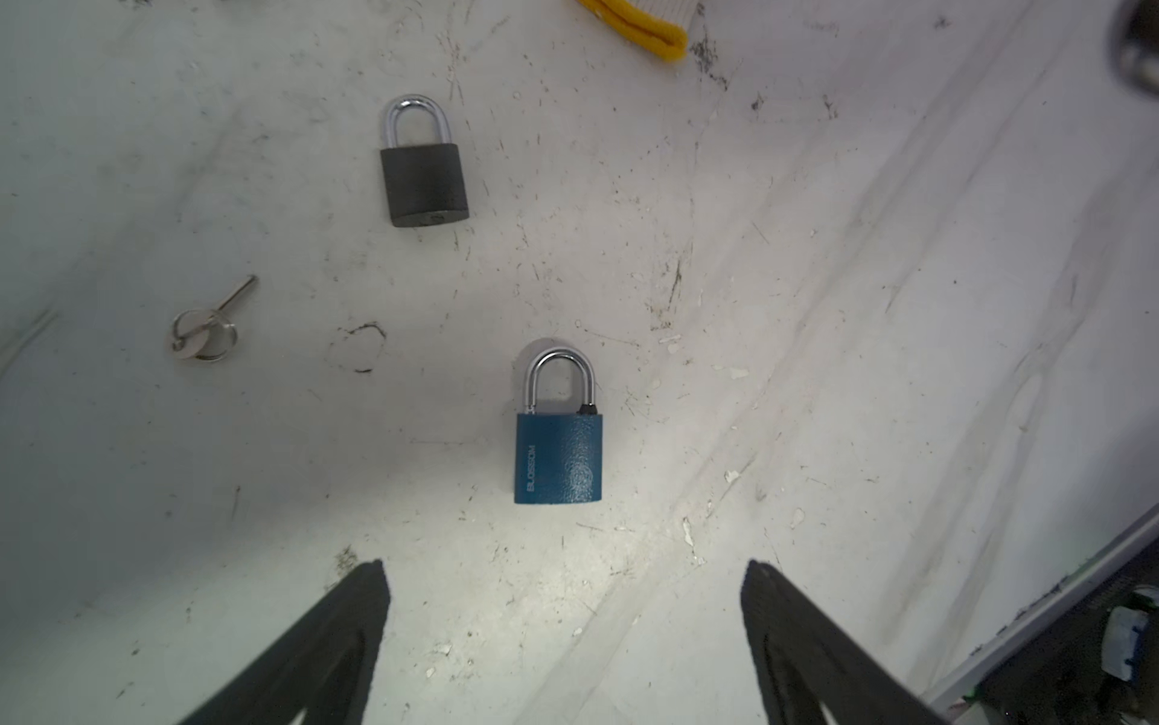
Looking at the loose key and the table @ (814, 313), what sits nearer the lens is the loose key.
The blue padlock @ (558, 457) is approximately four centimetres in width.
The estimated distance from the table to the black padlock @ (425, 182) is twenty centimetres.
